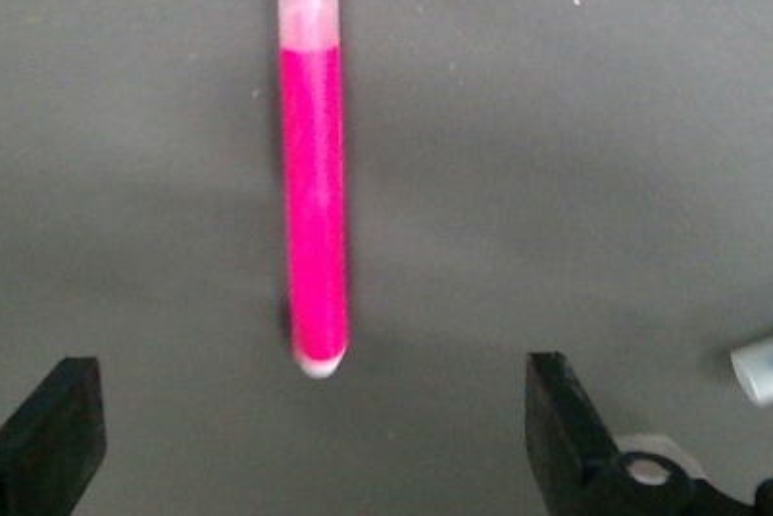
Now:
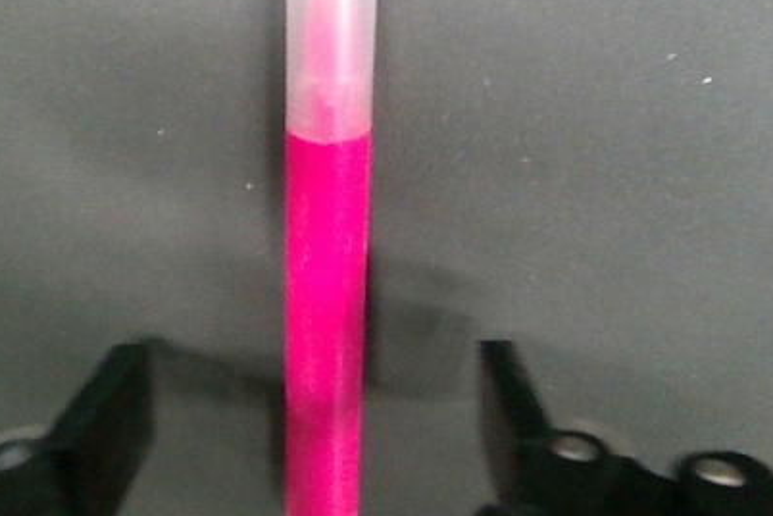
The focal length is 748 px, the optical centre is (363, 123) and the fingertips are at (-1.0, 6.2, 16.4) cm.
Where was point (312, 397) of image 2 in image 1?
[305, 234]
